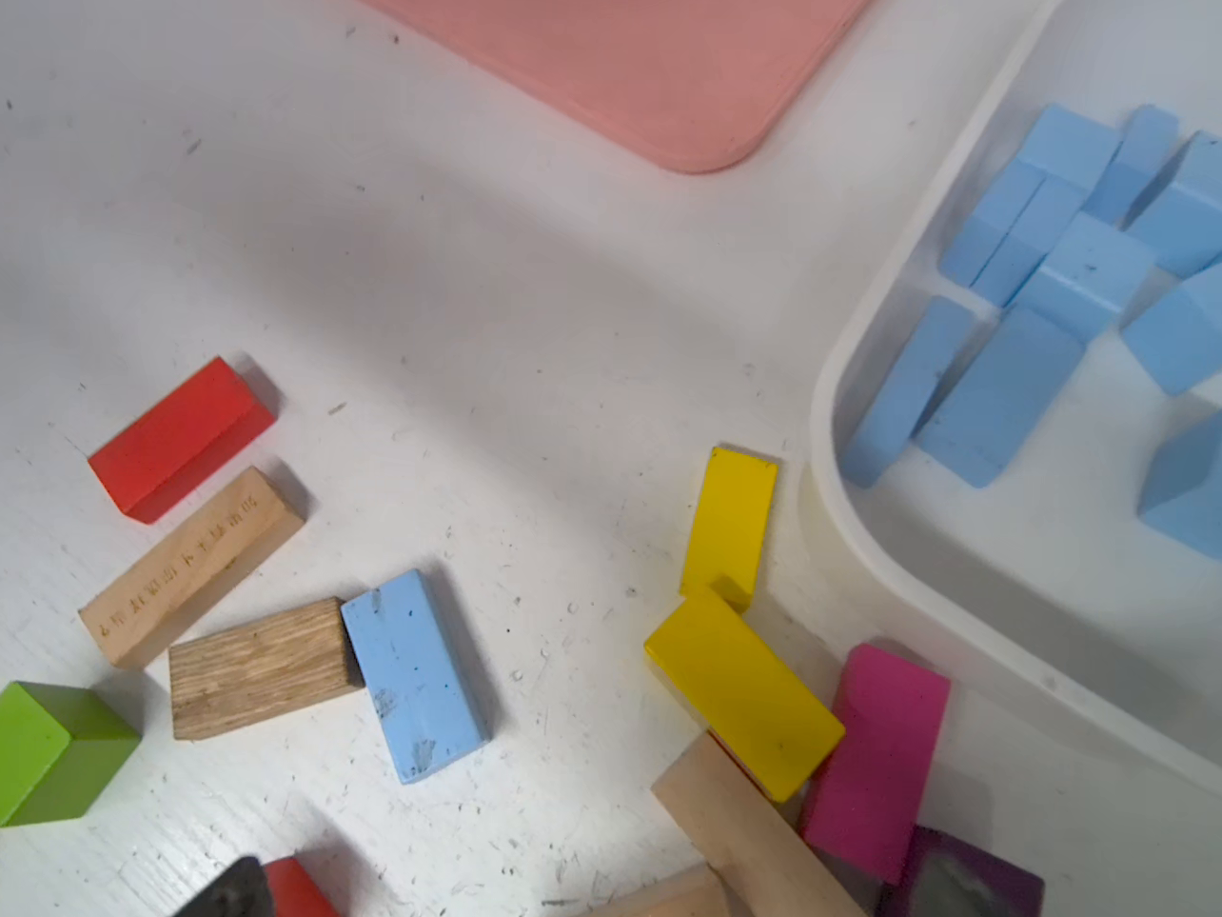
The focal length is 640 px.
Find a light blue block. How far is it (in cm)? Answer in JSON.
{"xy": [988, 416], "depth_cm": 22.5}
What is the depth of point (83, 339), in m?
0.28
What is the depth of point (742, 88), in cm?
29.4
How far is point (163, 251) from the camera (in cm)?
28.8
